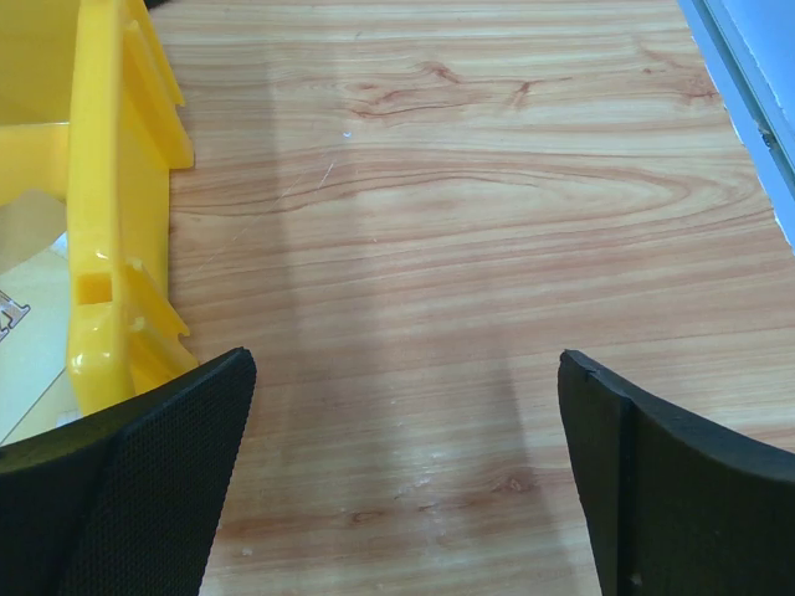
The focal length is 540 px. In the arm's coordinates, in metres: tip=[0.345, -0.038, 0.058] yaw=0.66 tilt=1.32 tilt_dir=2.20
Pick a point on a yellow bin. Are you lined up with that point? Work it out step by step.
Yellow bin: at (41, 87)
Where the gripper would land, going straight down: (394, 402)
Gap right in the image: about -0.134 m
Gap up in the image: about 0.106 m
Image right, in the arm's axes = (cos(yaw), sin(yaw)) = (cos(0.66), sin(0.66)) = (0.790, 0.613)
Image up, in the arm's axes = (-sin(yaw), cos(yaw)) = (-0.613, 0.790)
Move = gap right * image right + gap up * image up = -0.134 * (0.790, 0.613) + 0.106 * (-0.613, 0.790) = (-0.171, 0.002) m
Goal = tip + move = (0.345, -0.038) + (-0.171, 0.002) = (0.174, -0.036) m
Length of the move = sqrt((-0.171)^2 + 0.002^2) = 0.171 m
Lined up (within 0.02 m)? 0.171 >= 0.02, so no
